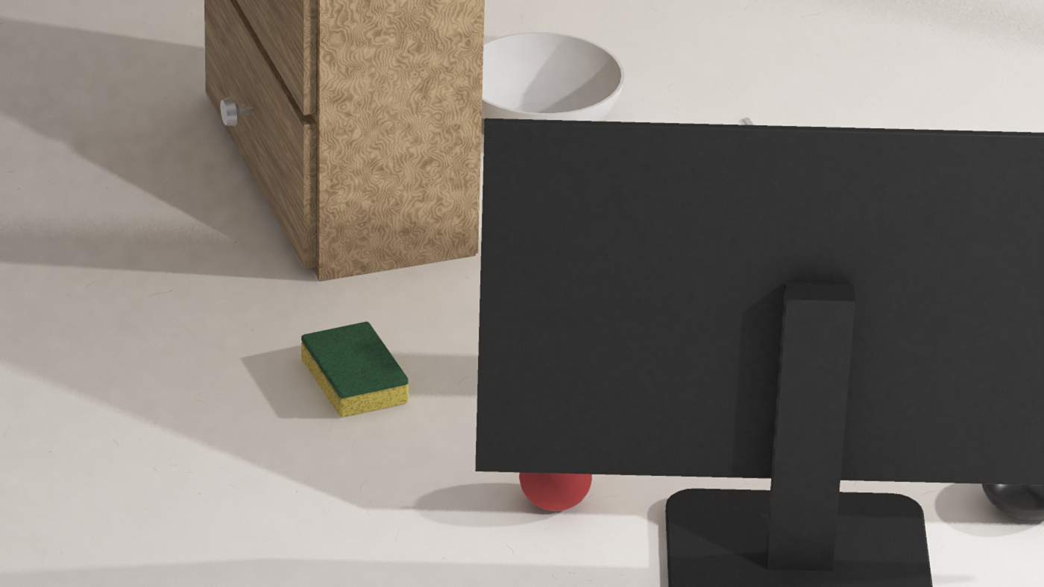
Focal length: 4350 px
**how far the sponge located at [354, 369] from the bowl located at [549, 77]
Report lengths in feet. Answer in JSON.**
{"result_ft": 1.8}

**So how much further back is the bowl located at [549, 77] than the surface at [889, 321], then? Report lengths in feet. Answer in JSON.**
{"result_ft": 2.5}

**Compute the depth of the sponge located at [354, 369] in camera coordinates. Report lengths in feet. Answer in JSON.**
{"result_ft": 12.6}

**Please report the distance between the lens and the surface at [239, 227]. Report lengths in feet. Answer in JSON.**
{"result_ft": 13.4}

